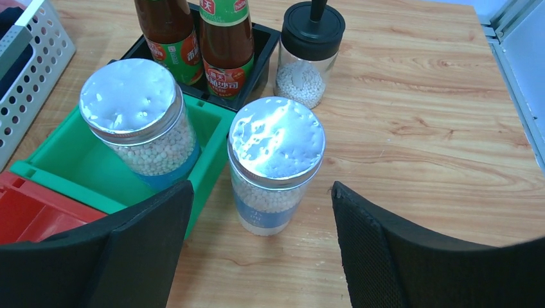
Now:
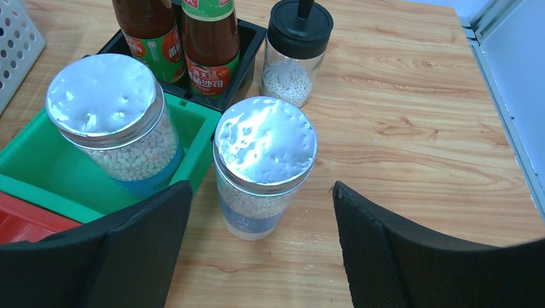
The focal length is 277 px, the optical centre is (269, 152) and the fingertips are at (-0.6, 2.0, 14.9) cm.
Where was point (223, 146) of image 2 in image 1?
[236, 143]
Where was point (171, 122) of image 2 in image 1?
[189, 121]
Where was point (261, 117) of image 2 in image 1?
[273, 116]
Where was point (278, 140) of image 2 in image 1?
[288, 138]
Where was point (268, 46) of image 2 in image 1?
[282, 48]
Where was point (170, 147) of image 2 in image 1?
[188, 145]
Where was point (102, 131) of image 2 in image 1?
[127, 128]
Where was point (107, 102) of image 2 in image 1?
[131, 102]
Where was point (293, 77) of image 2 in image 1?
[306, 78]
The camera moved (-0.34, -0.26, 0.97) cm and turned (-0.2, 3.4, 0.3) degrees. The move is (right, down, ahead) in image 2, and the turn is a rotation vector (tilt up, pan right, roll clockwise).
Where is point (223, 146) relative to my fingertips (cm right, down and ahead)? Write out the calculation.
Same point in image 1: (236, 143)
Lens distortion: small
With the camera's turn undone = (236, 143) rotated by (0.2, -3.4, -0.3) degrees = (219, 142)
Shift in x = 219 - 223 = -4 px, too small to triangulate
Estimated depth ≈ 14.4 cm
Right of the camera = (x - centre x) * depth / focal length = (223 - 269) * 14.4 / 277 = -2.4 cm
Down from the camera = (y - centre y) * depth / focal length = (146 - 152) * 14.4 / 277 = -0.3 cm
From the fingertips = (right, down, depth) - fingertips = (-2.4, -0.3, 14.4) - (-0.6, 2.0, 14.9) = (-1.8, -2.3, -0.5) cm
Between the fingers? no
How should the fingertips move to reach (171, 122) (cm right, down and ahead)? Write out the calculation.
Same point in image 1: (189, 121)
Lens distortion: small
With the camera's turn undone = (189, 121) rotated by (0.2, -3.4, -0.3) degrees = (171, 120)
Shift in y = 120 - 122 = -2 px, too small to triangulate
Estimated depth ≈ 19.0 cm
Right of the camera = (x - centre x) * depth / focal length = (171 - 269) * 19.0 / 277 = -6.7 cm
Down from the camera = (y - centre y) * depth / focal length = (122 - 152) * 19.0 / 277 = -2.1 cm
From the fingertips = (right, down, depth) - fingertips = (-6.7, -2.1, 19.0) - (-0.6, 2.0, 14.9) = (-6.1, -4.1, 4.1) cm
Between the fingers? no
